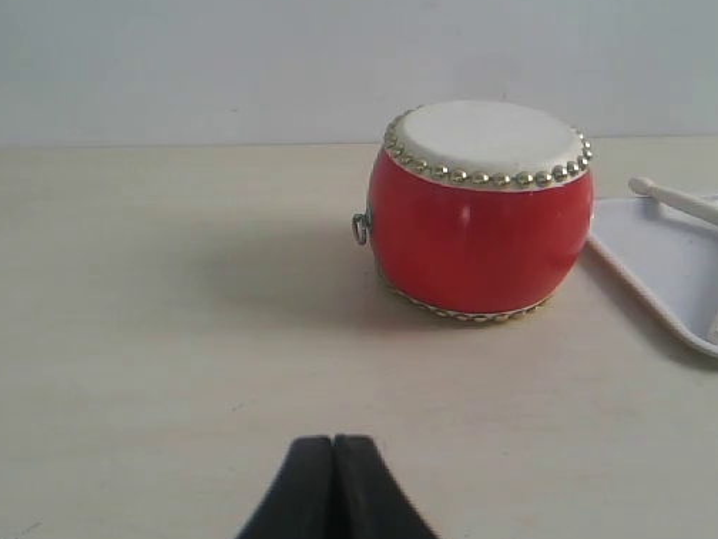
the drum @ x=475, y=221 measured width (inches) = 5.3
